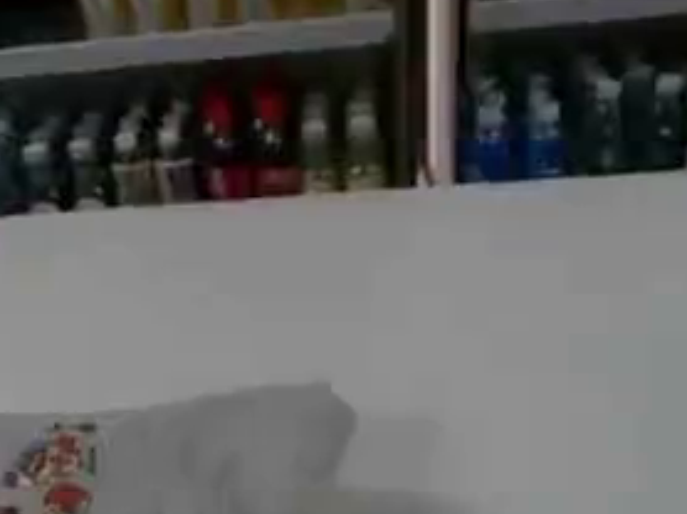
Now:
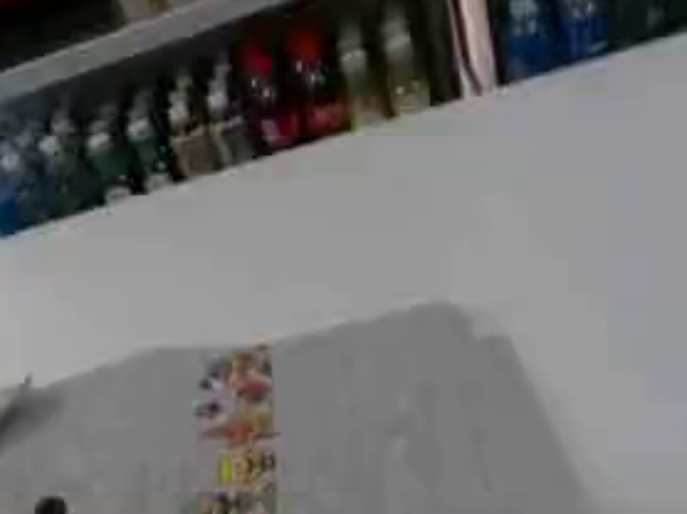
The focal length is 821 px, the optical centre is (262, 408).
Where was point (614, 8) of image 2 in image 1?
[575, 138]
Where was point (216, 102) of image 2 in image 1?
[167, 139]
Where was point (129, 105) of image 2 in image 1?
[76, 120]
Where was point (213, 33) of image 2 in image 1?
[178, 69]
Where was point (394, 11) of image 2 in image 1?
[363, 92]
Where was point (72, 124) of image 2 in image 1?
[12, 127]
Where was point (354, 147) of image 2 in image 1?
[298, 211]
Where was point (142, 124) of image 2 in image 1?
[84, 144]
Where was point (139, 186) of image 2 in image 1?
[69, 204]
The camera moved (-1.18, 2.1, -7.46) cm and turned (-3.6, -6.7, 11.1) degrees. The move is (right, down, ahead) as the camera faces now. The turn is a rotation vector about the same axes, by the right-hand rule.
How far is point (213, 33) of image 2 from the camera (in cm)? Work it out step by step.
Same point in image 1: (178, 69)
Lens distortion: small
Without the rotation = (178, 69) rotated by (3.6, 6.7, -11.1) degrees = (203, 25)
Parallax in x = 203 − 213 = -10 px
Pixels from centre = 203 − 262 = -59 px
Depth = (focal length × move right − pixels from centre × move ahead) / parallax = (821 × (-1.18) − (-59) × (-7.46)) / (-10) = (-968.78 − 440.14) / (-10) = -1408.92 / (-10) = 140.9 cm
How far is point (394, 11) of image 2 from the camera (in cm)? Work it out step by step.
Same point in image 1: (363, 92)
Lens distortion: small
Without the rotation = (363, 92) rotated by (3.6, 6.7, -11.1) degrees = (395, 1)
Parallax in y = 1 − 11 = -10 px
Pixels from centre = 1 − 408 = -407 px
Depth = (focal length × move down − pixels from centre × move ahead) / parallax = (821 × 2.1 − (-407) × (-7.46)) / (-10) = (1724.1 − 3036.22) / (-10) = -1312.12 / (-10) = 131.2 cm
